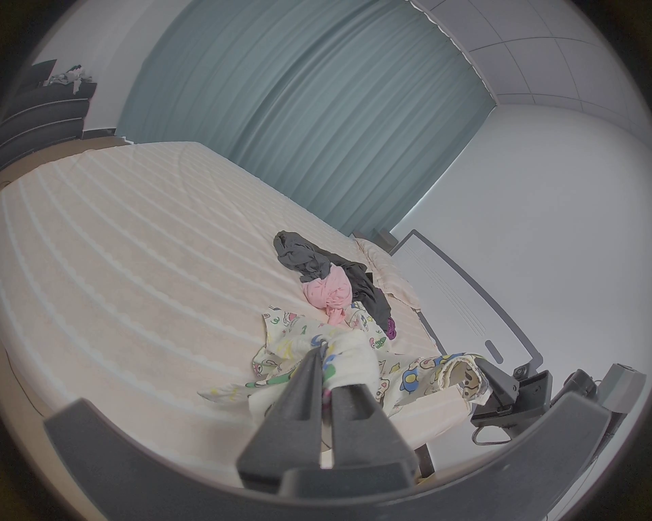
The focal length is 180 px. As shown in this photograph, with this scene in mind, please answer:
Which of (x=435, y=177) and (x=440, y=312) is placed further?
(x=435, y=177)

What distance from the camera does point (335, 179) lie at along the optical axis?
156.8cm

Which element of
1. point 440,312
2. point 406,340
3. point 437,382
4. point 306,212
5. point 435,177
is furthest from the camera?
point 435,177

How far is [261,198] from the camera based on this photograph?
929 millimetres

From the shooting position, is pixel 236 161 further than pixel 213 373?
Yes

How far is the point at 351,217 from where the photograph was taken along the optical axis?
181.1 cm

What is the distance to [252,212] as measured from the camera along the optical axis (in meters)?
0.731

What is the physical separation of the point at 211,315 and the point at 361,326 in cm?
41.7

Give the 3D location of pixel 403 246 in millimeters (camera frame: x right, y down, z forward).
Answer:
(767, -132, 1615)

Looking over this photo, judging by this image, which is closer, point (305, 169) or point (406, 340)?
point (406, 340)

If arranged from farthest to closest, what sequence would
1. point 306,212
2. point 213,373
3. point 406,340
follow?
point 306,212, point 406,340, point 213,373

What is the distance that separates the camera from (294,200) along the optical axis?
1626 millimetres

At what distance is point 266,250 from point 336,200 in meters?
1.277

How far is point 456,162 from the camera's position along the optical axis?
146.9 centimetres

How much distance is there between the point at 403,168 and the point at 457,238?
2.909ft

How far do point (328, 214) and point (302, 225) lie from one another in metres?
0.810

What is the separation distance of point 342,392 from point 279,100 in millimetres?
1796

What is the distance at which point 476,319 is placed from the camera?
814 mm

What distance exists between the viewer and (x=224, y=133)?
121.1cm

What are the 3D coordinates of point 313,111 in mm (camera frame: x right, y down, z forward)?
(-91, -1265, 1214)

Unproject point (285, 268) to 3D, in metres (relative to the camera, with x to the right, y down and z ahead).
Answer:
(-0.131, 0.027, 0.580)

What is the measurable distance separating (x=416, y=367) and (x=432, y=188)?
2037 mm

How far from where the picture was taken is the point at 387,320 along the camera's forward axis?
0.632 meters
